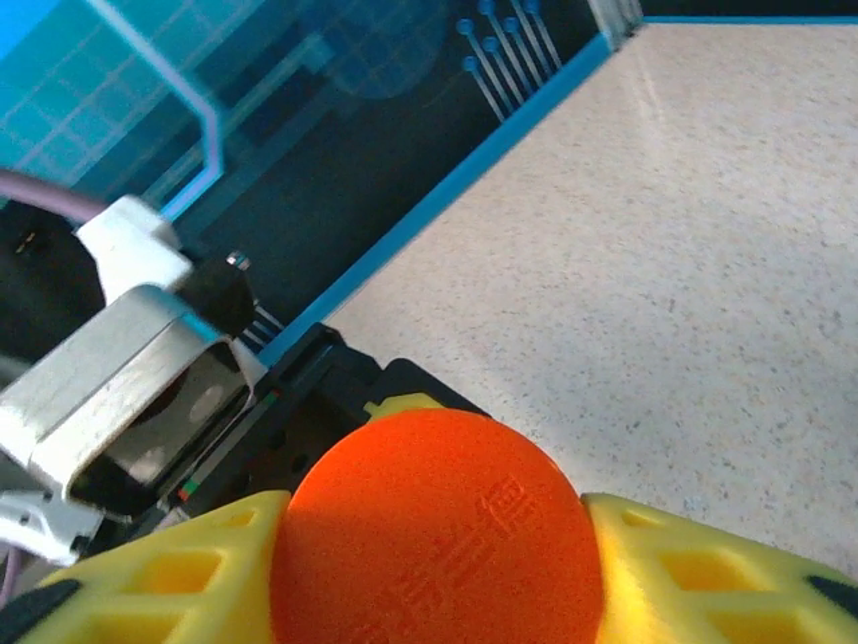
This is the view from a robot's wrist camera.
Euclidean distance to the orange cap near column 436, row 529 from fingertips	1.5 centimeters
